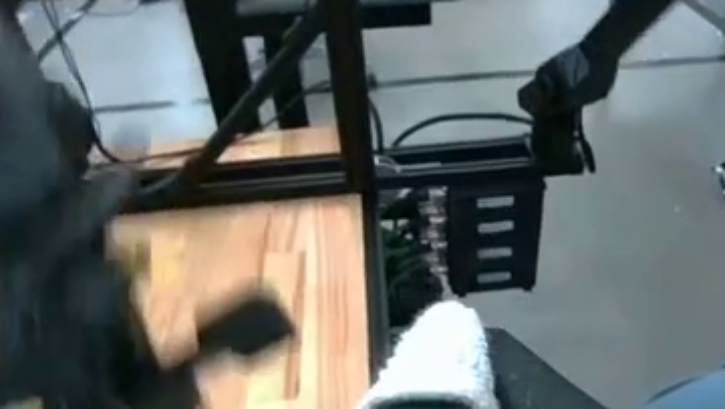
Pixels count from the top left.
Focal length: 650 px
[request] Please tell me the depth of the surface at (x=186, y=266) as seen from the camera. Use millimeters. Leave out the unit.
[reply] 741
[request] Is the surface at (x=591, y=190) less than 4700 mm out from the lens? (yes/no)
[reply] yes
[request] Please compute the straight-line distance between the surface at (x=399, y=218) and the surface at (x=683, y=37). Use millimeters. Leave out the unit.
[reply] 2937
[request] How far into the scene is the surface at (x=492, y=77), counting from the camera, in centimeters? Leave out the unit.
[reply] 282.2
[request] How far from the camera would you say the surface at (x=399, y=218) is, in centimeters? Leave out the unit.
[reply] 86.4
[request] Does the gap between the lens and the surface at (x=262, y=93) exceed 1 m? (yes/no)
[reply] no
